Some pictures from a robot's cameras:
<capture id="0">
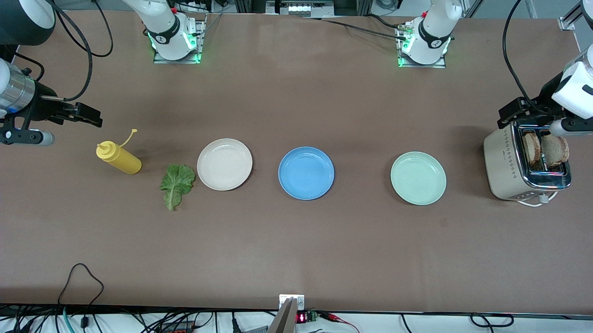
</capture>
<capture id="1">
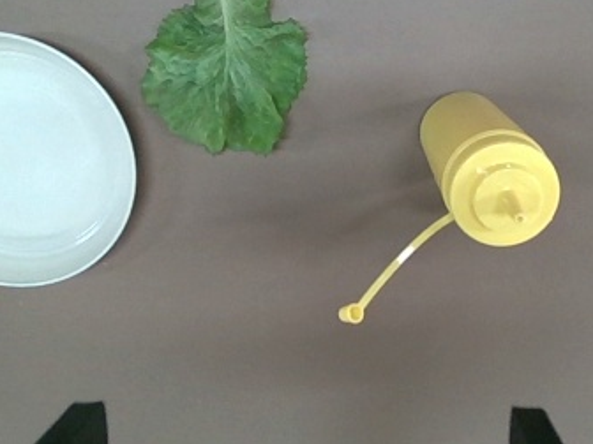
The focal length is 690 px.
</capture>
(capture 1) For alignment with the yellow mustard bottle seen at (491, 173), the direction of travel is right.
